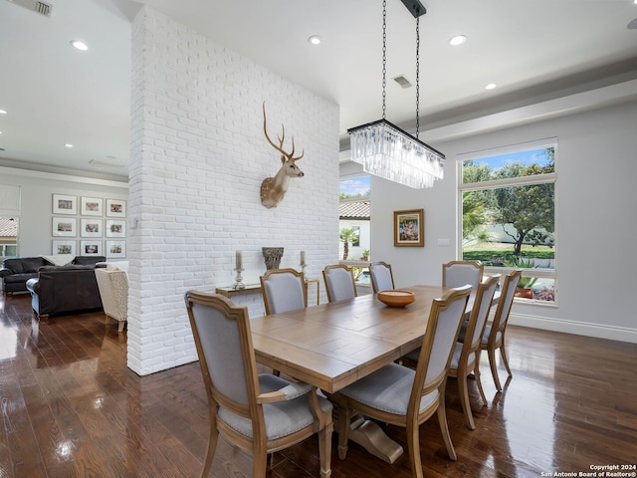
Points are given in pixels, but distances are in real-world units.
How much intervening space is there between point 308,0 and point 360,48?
0.87 metres

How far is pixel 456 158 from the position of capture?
515 cm

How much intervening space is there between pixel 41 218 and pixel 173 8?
25.4 ft

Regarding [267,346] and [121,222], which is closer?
[267,346]

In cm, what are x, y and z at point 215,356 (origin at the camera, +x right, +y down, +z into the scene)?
(-43, 48, 129)

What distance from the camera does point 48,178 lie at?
8.02 m

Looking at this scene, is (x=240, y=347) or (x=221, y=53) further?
(x=221, y=53)

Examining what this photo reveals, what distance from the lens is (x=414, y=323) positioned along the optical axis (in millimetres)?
1966

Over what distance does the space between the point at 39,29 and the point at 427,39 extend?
153 inches

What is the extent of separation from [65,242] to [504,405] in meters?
10.0

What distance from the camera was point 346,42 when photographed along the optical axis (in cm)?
328

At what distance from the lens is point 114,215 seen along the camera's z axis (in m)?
9.12

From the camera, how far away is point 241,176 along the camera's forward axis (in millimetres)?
3607

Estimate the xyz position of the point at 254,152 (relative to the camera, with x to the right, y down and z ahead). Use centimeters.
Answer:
(-77, -103, 373)

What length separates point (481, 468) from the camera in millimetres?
1641

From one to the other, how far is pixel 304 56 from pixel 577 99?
3414 mm

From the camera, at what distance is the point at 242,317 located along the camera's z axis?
113 cm

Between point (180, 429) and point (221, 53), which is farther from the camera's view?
point (221, 53)

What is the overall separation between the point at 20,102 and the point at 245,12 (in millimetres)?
4044

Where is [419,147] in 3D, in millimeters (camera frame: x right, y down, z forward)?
(934, -842, 2879)

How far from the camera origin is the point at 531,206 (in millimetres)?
4543

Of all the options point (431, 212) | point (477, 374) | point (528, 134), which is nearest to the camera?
point (477, 374)

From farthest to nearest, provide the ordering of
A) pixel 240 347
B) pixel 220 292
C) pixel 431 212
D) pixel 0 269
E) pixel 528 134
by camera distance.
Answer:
pixel 0 269, pixel 431 212, pixel 528 134, pixel 220 292, pixel 240 347
